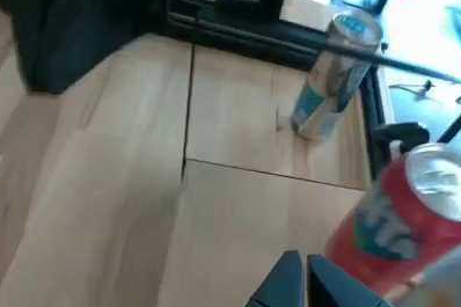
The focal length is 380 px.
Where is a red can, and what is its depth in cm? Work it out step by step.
Pixel: (417, 216)
Edge pixels: (372, 188), (451, 251)
Span in pixels = √((451 − 372)² + (251 − 188)²) = 101 px
True span ≈ 5.8 cm
Depth = focal length × true span ÷ span in pixels = 380 × 5.8 ÷ 101 = 21.8 cm
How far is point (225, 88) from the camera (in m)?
0.453
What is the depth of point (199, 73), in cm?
45.6
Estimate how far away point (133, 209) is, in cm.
34.1
